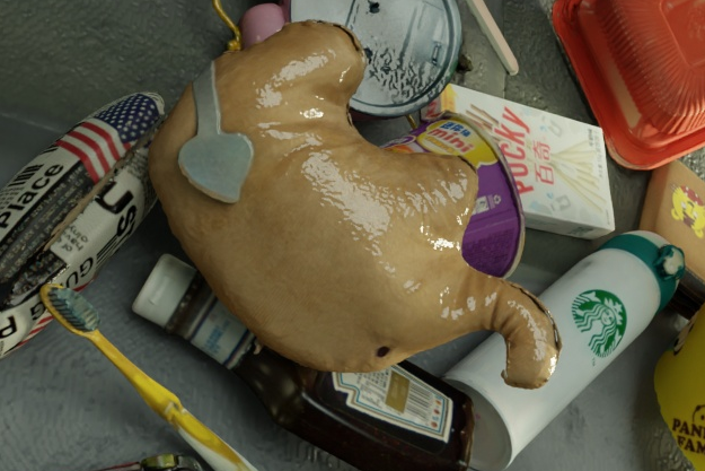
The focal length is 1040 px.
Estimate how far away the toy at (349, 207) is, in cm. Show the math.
Edge pixels: (224, 52), (532, 389)
True span ≈ 22.8 cm
Apparent span = sqrt((532 - 224)^2 + (389 - 52)^2) = 457 px
Distance = focal length * true span / apparent span = 1040 * 22.8 / 457 = 51.9 cm
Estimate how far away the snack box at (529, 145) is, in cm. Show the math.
Edge pixels: (419, 117), (608, 174)
True span ≈ 14.1 cm
Apparent span = sqrt((608 - 419)^2 + (174 - 117)^2) = 197 px
Distance = focal length * true span / apparent span = 1040 * 14.1 / 197 = 74.4 cm
